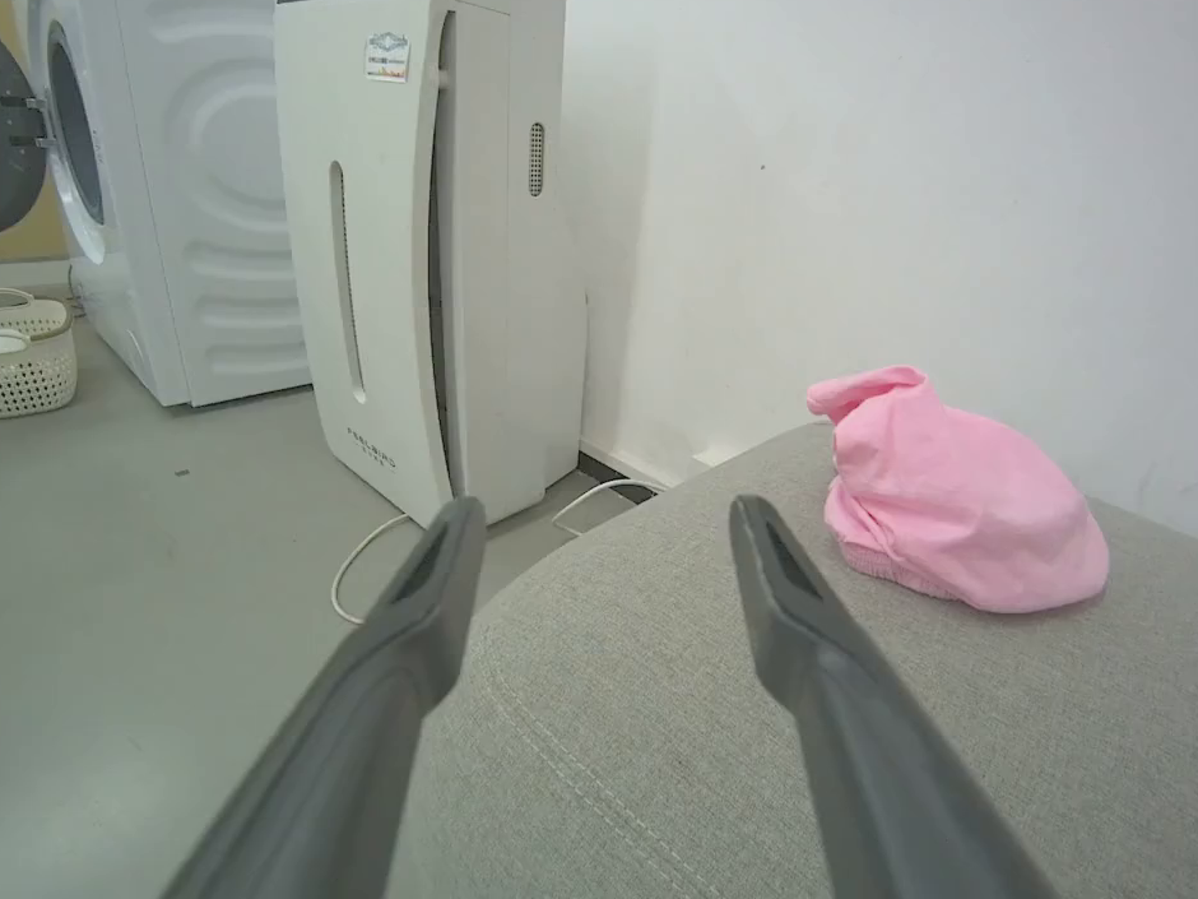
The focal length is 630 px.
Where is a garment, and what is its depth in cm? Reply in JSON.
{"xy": [951, 501], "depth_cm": 33.5}
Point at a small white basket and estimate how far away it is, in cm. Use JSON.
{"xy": [4, 348], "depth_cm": 116.6}
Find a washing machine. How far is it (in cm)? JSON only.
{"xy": [162, 184], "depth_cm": 112.7}
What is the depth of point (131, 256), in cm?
114.0
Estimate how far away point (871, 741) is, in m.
0.063
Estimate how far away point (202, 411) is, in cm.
134.7
